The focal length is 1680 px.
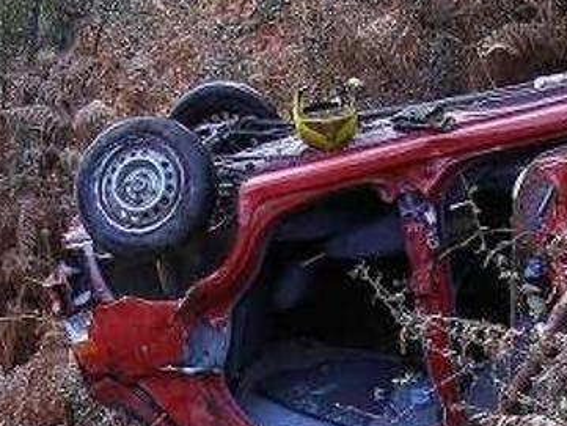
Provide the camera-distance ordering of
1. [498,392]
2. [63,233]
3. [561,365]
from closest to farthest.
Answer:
[561,365], [498,392], [63,233]

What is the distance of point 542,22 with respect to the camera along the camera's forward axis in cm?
838

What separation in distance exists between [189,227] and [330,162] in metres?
0.53

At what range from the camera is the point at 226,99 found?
697 cm

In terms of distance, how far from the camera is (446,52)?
8.55 metres

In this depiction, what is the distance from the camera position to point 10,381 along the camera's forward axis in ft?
23.8

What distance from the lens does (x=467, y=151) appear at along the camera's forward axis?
5453 millimetres

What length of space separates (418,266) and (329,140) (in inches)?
21.7

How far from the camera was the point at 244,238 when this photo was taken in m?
5.65

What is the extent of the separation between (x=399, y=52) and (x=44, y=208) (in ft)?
6.52

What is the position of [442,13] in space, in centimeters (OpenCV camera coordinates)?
(82, -103, 863)

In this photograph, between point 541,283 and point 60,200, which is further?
point 60,200

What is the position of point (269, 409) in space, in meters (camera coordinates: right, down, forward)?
(-0.05, 0.69, 5.94)

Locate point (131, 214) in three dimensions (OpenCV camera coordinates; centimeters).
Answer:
(-52, 1, 572)

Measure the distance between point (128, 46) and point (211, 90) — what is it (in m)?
3.34

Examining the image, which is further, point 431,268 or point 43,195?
point 43,195

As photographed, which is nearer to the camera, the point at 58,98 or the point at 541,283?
the point at 541,283

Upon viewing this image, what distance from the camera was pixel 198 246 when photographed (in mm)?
5800

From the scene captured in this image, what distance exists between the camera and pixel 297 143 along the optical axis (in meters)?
6.03

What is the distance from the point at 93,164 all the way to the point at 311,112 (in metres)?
0.77

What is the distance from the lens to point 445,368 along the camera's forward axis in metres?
5.37

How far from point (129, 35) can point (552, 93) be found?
501 cm

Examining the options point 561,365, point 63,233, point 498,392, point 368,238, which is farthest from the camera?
point 63,233
